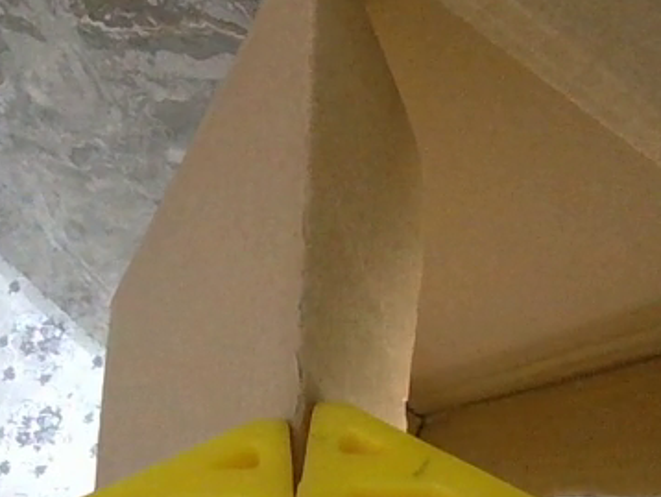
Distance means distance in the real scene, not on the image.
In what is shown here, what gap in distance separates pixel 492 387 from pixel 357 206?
0.226 meters

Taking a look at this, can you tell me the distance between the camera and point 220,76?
279 mm

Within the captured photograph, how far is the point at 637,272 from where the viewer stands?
0.754 ft

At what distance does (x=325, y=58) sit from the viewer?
11.8 cm

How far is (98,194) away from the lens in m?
0.442

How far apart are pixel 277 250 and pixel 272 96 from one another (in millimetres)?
30

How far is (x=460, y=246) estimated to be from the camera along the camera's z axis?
256 mm

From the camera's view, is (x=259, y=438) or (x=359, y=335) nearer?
(x=259, y=438)

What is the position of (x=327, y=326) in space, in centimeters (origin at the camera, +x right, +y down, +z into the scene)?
(-0.1, 1.1, 10.7)

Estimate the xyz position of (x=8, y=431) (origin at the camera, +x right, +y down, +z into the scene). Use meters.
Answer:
(-0.314, 0.178, 0.701)

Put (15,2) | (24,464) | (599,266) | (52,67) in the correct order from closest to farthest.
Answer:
(599,266), (15,2), (52,67), (24,464)

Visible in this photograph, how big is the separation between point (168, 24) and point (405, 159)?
16.1 cm

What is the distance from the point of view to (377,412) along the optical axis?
12.1 cm

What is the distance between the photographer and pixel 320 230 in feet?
0.356

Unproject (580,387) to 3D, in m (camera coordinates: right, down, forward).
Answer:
(0.095, 0.052, 0.287)

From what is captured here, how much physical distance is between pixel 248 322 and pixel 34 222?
1.632 feet

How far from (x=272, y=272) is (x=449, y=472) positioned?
0.045 metres

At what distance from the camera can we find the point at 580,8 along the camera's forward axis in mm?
120

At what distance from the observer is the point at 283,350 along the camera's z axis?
0.340 feet

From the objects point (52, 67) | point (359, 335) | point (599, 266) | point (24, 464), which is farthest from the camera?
point (24, 464)

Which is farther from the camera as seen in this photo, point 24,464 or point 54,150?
point 24,464

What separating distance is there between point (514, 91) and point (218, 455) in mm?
141

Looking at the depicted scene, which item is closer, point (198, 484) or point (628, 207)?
point (198, 484)
